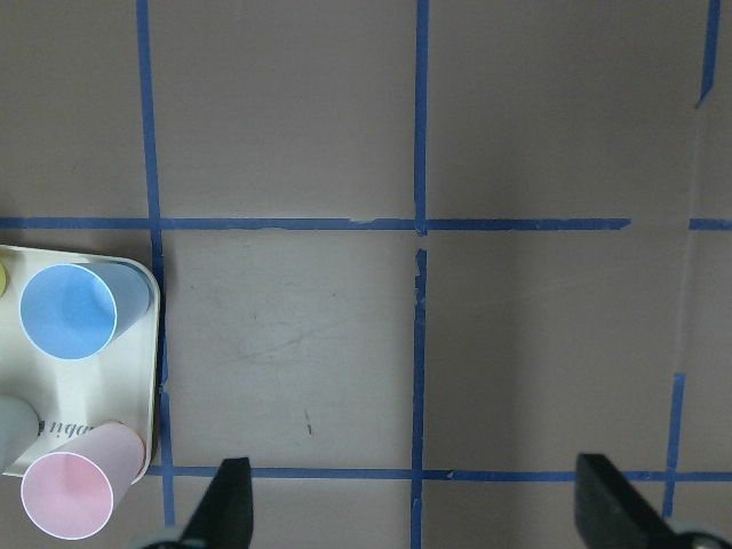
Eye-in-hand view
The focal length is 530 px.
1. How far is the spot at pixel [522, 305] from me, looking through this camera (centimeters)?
48.0 centimeters
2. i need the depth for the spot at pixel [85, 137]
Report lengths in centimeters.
46.7 centimeters
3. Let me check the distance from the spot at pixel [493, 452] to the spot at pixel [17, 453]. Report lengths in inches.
17.1 inches
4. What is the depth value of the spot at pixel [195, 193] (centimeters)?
47.2 centimeters
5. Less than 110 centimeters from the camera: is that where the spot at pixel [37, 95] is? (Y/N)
Y
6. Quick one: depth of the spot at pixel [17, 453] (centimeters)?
47.4 centimeters
